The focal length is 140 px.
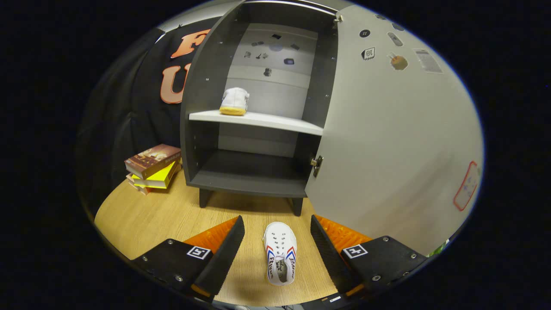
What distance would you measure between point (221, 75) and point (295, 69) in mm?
314

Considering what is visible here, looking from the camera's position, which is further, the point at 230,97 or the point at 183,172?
the point at 183,172

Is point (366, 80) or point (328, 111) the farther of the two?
point (328, 111)

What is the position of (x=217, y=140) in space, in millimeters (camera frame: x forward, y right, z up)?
(579, -273, 104)

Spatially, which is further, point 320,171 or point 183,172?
point 183,172

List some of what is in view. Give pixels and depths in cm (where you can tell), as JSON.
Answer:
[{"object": "wooden floor", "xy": [142, 215]}, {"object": "dark grey shoe cabinet", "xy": [202, 108], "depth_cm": 33.6}]

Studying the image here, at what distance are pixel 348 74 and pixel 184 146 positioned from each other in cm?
43.3

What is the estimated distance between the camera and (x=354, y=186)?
0.23 m

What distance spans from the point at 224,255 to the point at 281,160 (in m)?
0.54

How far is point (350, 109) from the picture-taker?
248 mm

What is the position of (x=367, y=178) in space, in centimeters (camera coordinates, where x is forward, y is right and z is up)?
(20.1, 14.8, -3.5)

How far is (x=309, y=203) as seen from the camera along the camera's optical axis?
1.792ft

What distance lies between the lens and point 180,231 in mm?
283

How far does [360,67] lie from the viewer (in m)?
0.19

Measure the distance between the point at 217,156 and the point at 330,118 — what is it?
0.45 meters

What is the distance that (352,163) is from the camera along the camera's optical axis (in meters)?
0.24

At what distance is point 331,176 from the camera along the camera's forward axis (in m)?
0.30

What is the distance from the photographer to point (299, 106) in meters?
0.56
